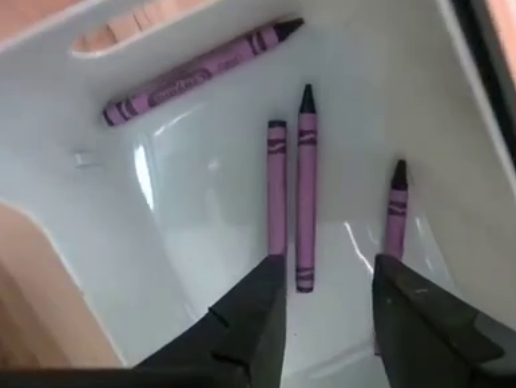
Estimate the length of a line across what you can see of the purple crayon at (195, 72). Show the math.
True span: about 9.1 cm
Endpoints: (104, 118), (301, 19)
Span in the image = sqrt((301 - 104)^2 + (118 - 19)^2) = 220 px
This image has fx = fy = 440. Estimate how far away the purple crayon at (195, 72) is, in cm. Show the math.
Distance = focal length * true span / span in the image = 440 * 9.1 / 220 = 18.2 cm
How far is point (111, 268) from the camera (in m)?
0.164
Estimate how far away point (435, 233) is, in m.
0.197
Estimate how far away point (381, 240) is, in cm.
20.2
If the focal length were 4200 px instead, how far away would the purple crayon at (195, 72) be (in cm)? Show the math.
Distance = focal length * true span / span in the image = 4200 * 9.1 / 220 = 173.7 cm
